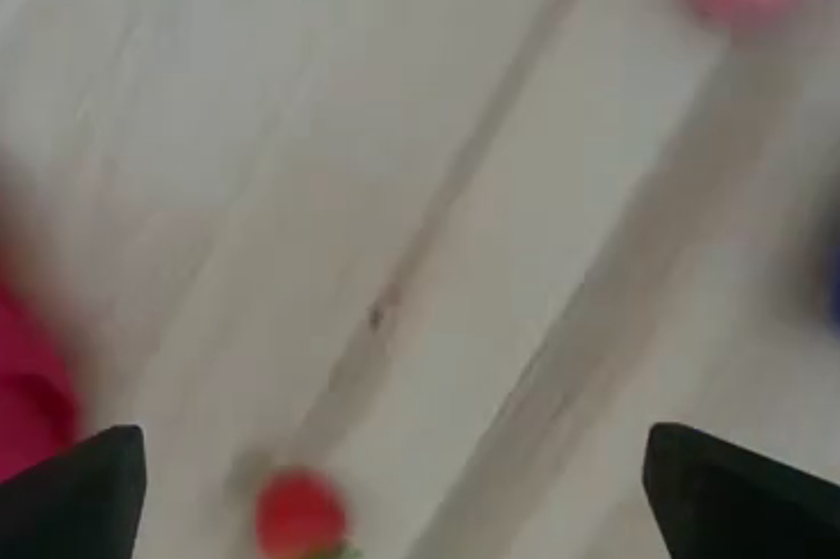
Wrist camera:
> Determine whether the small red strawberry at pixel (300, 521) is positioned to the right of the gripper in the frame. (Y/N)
N
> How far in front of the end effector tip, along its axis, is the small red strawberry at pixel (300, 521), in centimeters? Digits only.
7.5
